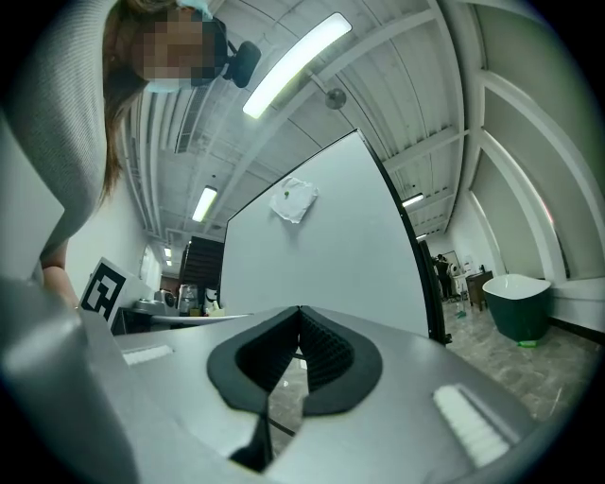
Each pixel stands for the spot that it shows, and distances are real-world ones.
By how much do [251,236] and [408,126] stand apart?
2291 mm

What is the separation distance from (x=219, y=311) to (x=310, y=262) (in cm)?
74.1

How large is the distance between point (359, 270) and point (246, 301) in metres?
0.60

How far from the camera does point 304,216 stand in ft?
1.92

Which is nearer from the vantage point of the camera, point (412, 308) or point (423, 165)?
point (412, 308)

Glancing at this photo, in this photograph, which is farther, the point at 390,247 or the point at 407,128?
the point at 407,128

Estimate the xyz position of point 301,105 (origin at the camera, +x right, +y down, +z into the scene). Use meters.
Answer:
(0.006, -1.382, 1.172)

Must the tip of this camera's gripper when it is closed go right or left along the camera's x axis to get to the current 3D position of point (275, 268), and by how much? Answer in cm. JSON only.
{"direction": "left", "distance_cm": 10.4}

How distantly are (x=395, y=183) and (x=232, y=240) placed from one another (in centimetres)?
276.8

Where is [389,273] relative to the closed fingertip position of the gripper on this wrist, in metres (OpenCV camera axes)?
(0.244, 0.043, 0.228)

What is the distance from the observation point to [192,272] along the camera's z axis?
3.95 metres

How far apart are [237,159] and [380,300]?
84.65 inches

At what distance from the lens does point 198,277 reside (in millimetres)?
4171

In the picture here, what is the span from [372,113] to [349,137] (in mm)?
1355

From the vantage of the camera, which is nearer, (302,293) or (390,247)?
(390,247)

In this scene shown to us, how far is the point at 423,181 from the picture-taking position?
2.15 m

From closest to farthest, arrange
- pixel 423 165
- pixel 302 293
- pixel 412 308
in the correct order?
pixel 412 308 → pixel 302 293 → pixel 423 165

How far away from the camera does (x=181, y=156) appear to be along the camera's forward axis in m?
1.46

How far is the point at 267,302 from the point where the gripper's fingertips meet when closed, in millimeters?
562

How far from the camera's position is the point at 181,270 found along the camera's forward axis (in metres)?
3.86

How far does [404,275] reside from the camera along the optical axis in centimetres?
31.1

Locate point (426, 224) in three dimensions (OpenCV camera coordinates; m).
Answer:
(3.819, -0.390, 3.468)

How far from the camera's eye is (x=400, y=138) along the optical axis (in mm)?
1493

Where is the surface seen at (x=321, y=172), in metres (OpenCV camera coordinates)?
(0.094, -0.285, 0.590)

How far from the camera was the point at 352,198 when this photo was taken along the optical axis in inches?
18.41

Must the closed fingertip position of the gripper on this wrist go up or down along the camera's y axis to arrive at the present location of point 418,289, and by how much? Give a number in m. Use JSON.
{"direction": "down", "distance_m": 0.075}

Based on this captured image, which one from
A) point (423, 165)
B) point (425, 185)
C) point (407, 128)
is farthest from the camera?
point (425, 185)
